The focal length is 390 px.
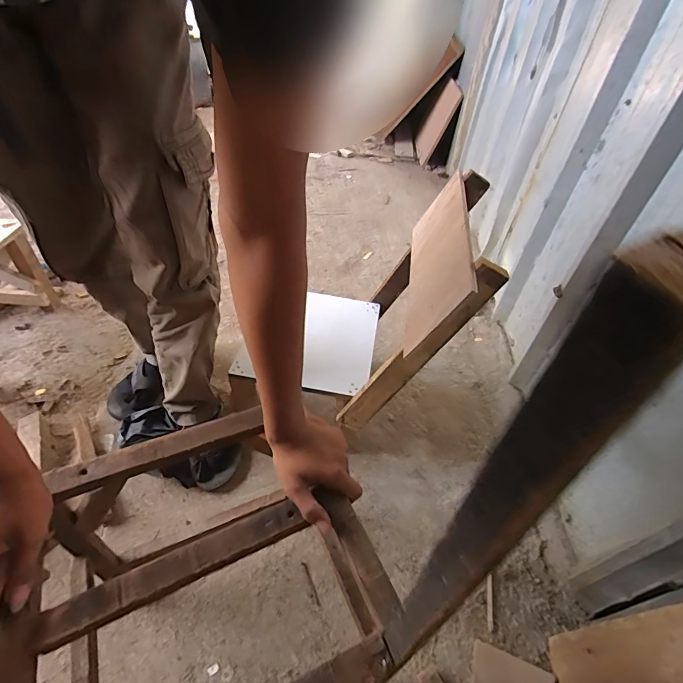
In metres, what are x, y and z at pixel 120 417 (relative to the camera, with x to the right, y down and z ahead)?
(-0.511, 0.176, 0.913)

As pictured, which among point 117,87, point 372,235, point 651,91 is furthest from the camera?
point 372,235

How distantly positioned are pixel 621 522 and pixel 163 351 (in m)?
0.878

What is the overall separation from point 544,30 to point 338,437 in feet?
4.276

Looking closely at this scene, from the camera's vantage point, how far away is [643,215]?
711 millimetres

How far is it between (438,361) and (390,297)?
30.0 cm

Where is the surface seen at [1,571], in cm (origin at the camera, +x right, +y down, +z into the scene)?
(-30.8, 20.9, 35.9)

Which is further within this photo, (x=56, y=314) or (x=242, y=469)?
(x=56, y=314)

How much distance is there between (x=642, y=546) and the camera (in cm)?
57.9

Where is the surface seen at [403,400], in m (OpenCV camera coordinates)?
(0.160, 0.152, 1.013)

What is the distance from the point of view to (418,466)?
902 millimetres

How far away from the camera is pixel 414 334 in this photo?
589 mm

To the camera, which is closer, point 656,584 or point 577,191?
point 656,584

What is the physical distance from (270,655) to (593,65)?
1.309m

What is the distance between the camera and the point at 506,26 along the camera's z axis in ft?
4.328

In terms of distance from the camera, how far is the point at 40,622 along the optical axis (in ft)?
1.153

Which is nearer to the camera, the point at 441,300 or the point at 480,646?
the point at 441,300

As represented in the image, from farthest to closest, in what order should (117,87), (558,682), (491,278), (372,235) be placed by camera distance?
(372,235), (558,682), (491,278), (117,87)

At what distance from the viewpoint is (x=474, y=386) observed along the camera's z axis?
3.555ft

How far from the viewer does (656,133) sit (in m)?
0.633

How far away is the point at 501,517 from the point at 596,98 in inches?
39.31

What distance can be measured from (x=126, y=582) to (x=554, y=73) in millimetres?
1379

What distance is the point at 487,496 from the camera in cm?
14.9
